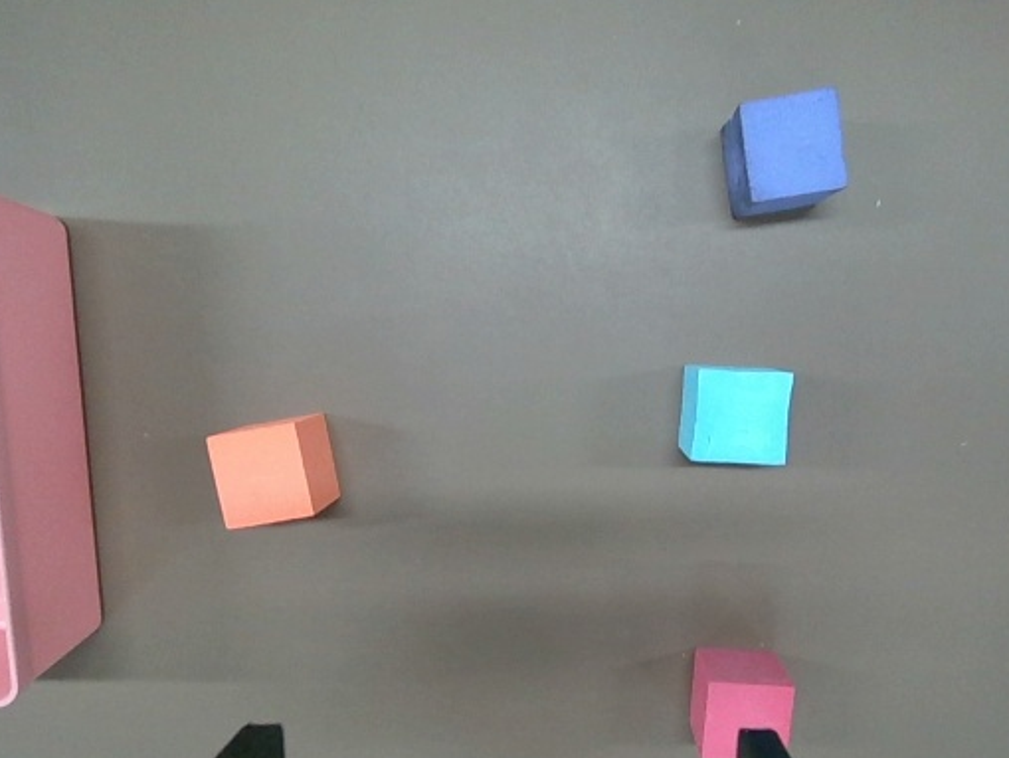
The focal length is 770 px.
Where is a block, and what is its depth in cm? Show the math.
Location: (736, 412)
Edge pixels: (733, 463), (738, 369)
Size in the image = √((738 - 733)² + (463 - 369)²) = 94 px
Actual size ≈ 6.0 cm
Depth = focal length × actual size / size in the image = 770 × 6.0 / 94 = 49.1 cm
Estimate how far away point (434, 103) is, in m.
0.51
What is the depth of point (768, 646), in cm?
56.8
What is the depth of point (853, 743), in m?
0.58
